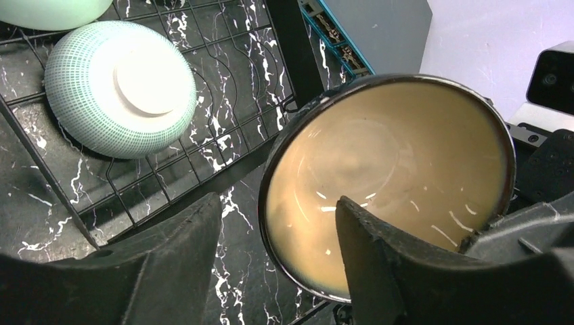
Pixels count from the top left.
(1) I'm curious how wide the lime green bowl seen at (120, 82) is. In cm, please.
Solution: The breadth of the lime green bowl seen at (120, 82) is about 10.2 centimeters.
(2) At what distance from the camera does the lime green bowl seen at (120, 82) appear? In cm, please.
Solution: The lime green bowl seen at (120, 82) lies at roughly 19.2 centimeters from the camera.
